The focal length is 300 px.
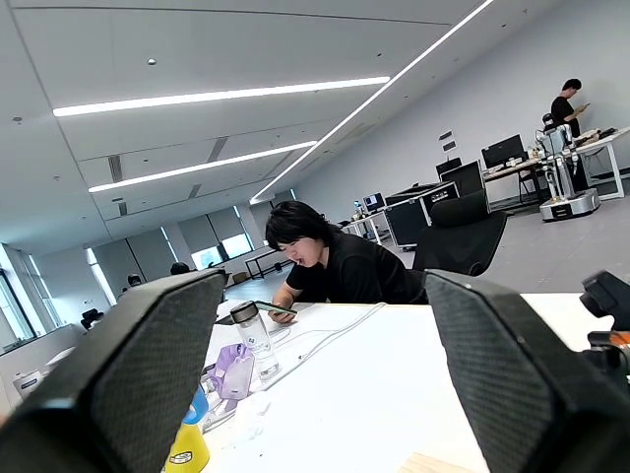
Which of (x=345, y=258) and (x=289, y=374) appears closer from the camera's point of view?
(x=289, y=374)

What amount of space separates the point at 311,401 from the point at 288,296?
0.75 m

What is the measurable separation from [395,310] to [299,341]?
291 mm

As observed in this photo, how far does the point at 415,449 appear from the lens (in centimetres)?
37.5

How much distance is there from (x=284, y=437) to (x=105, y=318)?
1.709 ft

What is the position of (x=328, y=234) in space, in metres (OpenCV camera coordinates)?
(0.027, -0.085, 1.150)

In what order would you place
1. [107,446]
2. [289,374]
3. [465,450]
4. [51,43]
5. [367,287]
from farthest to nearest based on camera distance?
[51,43]
[367,287]
[289,374]
[465,450]
[107,446]

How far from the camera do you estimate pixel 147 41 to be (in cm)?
215.9

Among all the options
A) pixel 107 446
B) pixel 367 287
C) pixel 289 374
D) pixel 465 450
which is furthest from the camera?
pixel 367 287

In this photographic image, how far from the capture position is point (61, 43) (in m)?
1.91

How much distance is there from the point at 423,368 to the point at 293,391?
0.27 m

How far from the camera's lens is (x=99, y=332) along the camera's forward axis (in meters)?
0.06

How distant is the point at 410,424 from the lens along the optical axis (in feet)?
1.37

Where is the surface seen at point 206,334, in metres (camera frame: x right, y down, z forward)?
(-0.032, 0.022, 0.084)

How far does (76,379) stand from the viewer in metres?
0.05

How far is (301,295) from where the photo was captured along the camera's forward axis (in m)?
1.30

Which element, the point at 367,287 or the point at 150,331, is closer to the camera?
the point at 150,331

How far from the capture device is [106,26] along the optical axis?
1.93m

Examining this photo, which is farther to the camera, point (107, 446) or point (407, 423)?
point (407, 423)

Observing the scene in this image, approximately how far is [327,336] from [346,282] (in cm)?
26.7

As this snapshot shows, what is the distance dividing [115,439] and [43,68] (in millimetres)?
3042

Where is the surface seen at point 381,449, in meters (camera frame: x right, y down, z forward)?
(0.080, 0.256, 0.396)

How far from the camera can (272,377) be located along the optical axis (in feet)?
2.34
